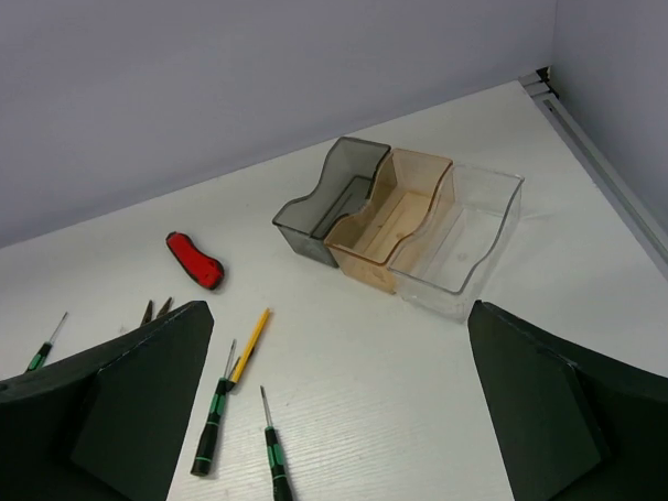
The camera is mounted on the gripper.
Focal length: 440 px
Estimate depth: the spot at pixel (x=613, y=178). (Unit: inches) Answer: approximately 19.8 in
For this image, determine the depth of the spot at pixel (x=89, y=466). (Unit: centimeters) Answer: approximately 8.0 cm
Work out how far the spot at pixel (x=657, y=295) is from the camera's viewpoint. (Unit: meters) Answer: approximately 0.395 m
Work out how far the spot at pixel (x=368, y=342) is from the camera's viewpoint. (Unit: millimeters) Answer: approximately 456 mm
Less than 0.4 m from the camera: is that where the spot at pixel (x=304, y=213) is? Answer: no
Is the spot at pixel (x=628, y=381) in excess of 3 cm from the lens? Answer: yes
